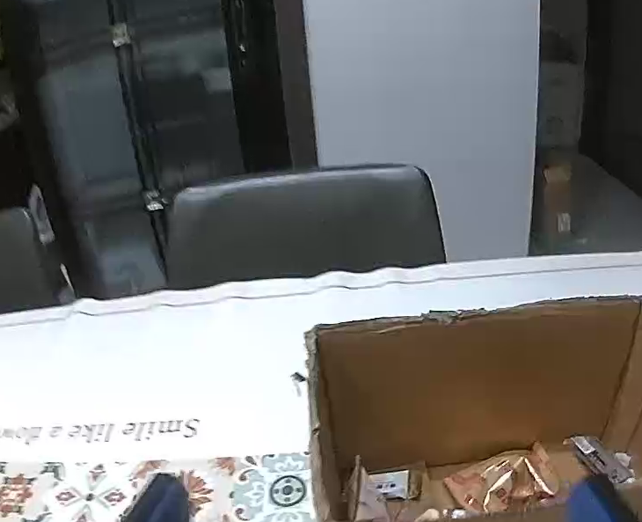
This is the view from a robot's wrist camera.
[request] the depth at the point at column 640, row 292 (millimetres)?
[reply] 593 mm
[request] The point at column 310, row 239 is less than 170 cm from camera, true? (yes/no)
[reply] Yes
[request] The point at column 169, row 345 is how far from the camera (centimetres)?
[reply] 61 cm
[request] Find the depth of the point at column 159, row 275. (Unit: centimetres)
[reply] 175 cm
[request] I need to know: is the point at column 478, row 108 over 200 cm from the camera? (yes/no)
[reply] No
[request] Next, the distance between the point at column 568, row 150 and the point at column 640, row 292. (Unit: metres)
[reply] 3.20 m
